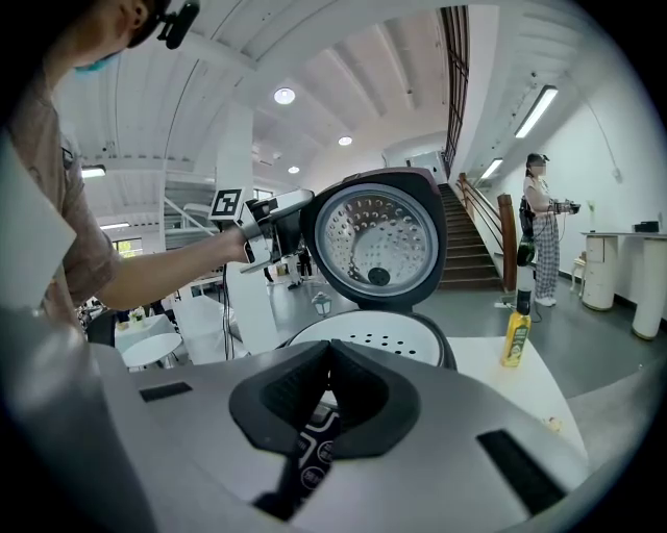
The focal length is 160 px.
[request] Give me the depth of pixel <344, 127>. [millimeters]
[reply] 5618
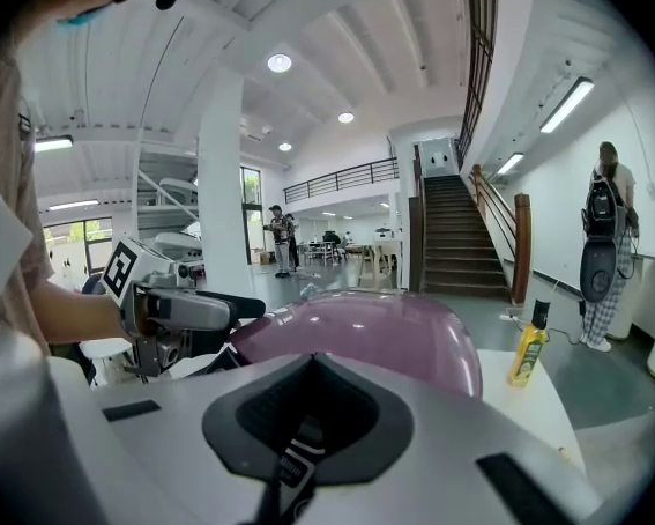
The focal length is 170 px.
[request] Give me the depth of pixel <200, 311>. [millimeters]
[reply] 122
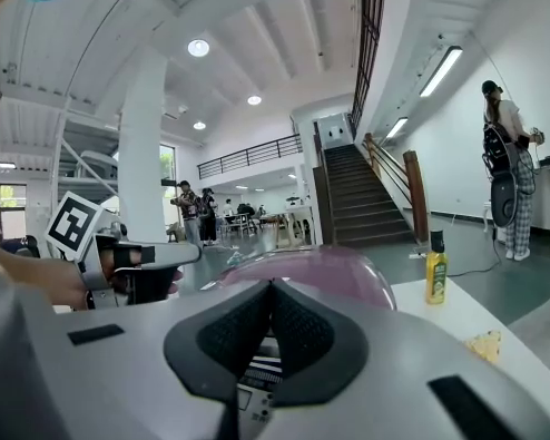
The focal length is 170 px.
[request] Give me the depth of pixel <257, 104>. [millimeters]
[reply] 6652
